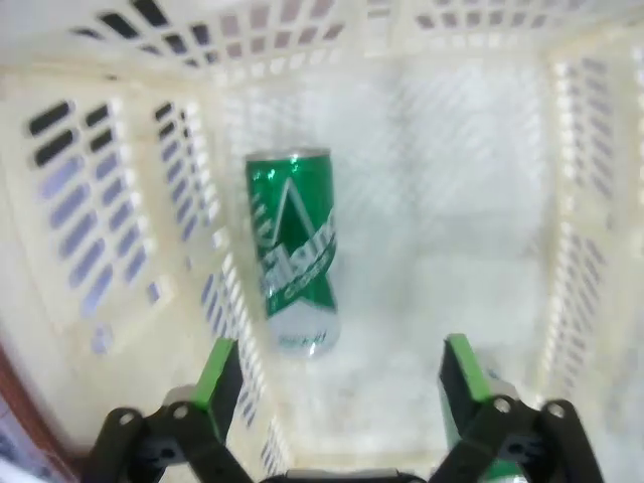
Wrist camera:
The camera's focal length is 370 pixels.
(1) In the real world, how wide is the green can? No need to be exact.
Solution: 0.05 m.
